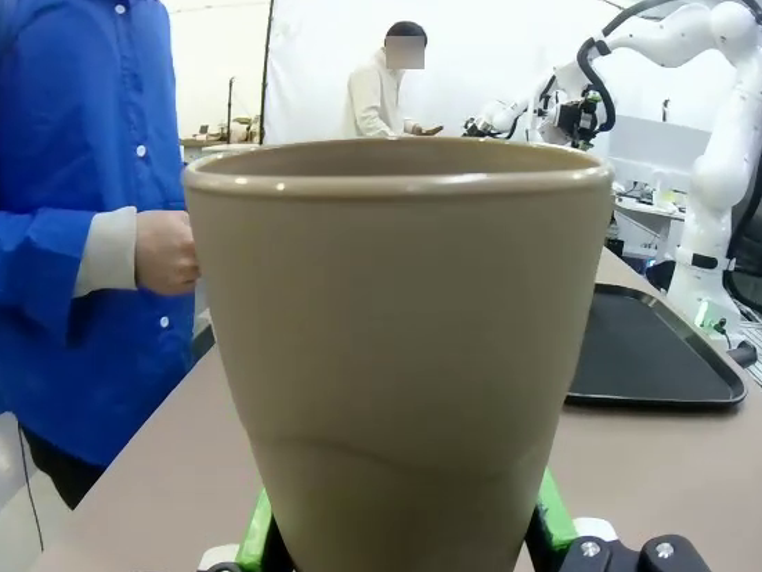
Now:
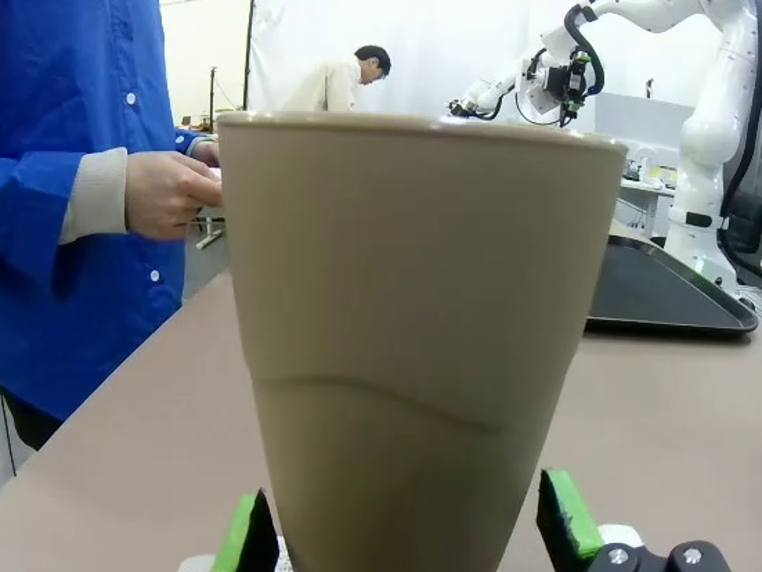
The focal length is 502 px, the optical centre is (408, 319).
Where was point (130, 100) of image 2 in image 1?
[141, 152]
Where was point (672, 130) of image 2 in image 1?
[686, 157]
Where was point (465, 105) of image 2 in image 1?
[480, 126]
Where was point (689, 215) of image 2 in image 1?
[695, 256]
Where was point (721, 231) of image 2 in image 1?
[727, 273]
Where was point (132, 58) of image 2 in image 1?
[142, 110]
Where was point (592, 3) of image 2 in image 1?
[606, 37]
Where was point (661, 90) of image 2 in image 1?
[677, 111]
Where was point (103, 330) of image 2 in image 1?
[117, 377]
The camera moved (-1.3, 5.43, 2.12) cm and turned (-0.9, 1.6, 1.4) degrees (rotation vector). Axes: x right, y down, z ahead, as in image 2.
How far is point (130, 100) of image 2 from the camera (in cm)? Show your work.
Same point in image 1: (141, 152)
Lens distortion: too large to triangulate
Depth: about 47.0 cm
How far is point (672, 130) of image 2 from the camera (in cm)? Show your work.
Same point in image 1: (686, 157)
Lens distortion: too large to triangulate
Depth: about 212.2 cm
